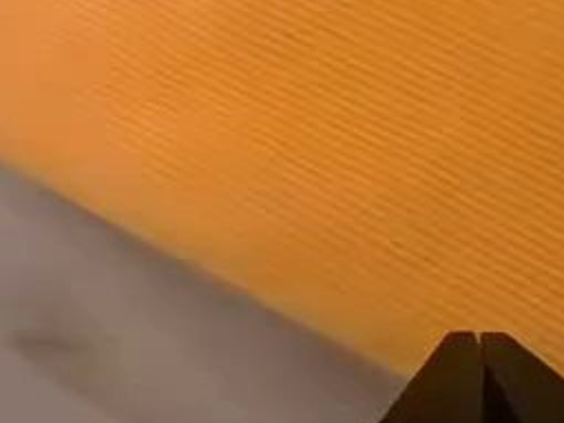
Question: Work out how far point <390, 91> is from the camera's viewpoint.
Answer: 0.137 meters

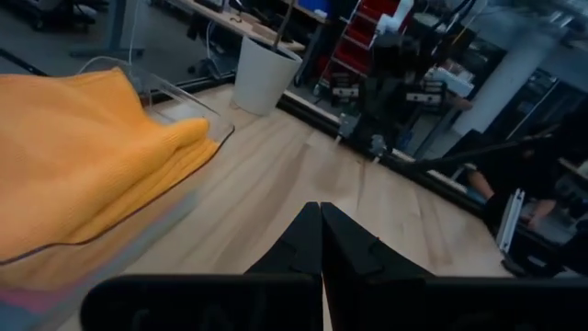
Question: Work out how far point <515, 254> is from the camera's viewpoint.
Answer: 0.628 meters

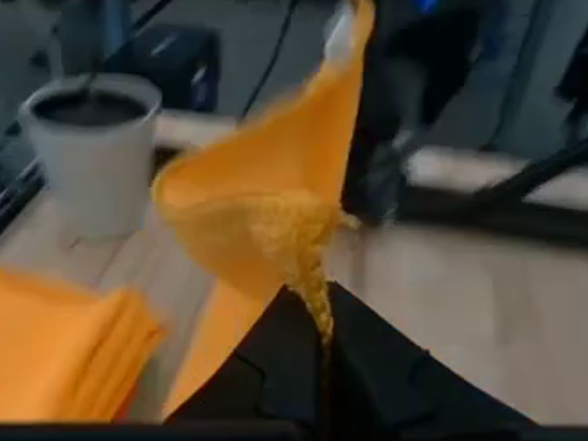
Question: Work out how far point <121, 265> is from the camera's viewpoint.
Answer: 0.579 meters

